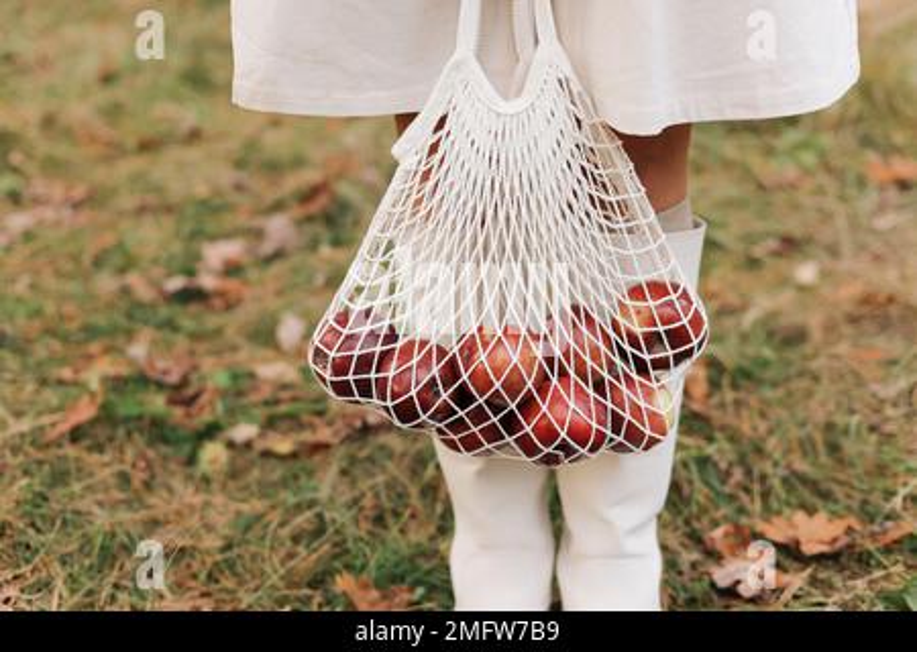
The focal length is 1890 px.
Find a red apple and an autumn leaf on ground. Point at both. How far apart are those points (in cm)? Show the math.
Red apple: pixel (561, 422), depth ≈ 153.1 cm
Autumn leaf on ground: pixel (810, 532), depth ≈ 196.8 cm
Offset in the image plane ≈ 31.4 cm
Depth offset = 196.8 − 153.1 = 43.7 cm
Straight-line distance = √(offset in the image plane² + depth offset²) = √(31.4² + 43.7²) = 53.8 cm
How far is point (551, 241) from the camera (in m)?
1.56
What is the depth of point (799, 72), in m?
1.52
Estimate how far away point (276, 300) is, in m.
2.52
